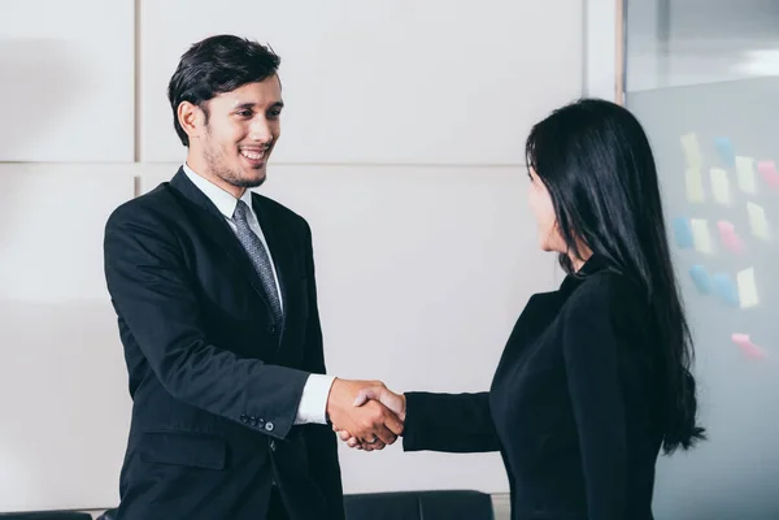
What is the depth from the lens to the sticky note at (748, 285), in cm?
325.0
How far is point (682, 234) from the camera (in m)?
3.21
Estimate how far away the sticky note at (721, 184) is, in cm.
321.1
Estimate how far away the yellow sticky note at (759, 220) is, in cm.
325.0
